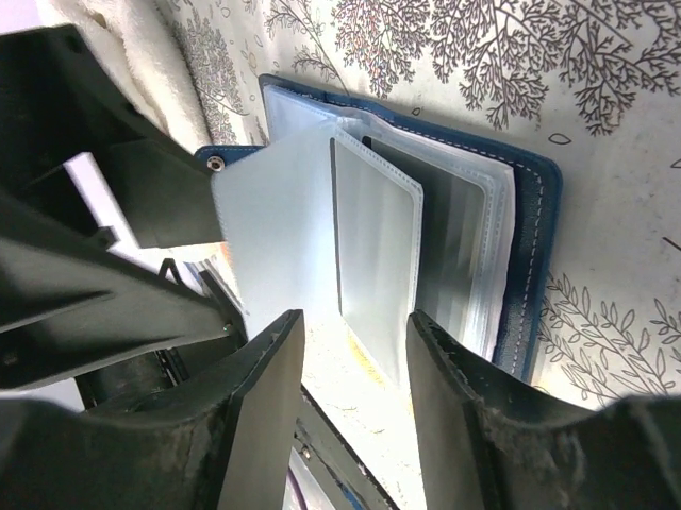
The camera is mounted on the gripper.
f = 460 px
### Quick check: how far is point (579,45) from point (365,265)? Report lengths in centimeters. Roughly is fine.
Approximately 10 centimeters.

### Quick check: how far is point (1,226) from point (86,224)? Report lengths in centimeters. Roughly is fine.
Approximately 9 centimeters.

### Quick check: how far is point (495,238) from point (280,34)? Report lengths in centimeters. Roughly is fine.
Approximately 14 centimeters.

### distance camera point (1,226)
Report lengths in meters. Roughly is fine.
I'd say 0.13 meters.

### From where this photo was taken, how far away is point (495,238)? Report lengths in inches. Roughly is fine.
I'd estimate 5 inches.

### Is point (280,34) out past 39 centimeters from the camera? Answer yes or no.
No

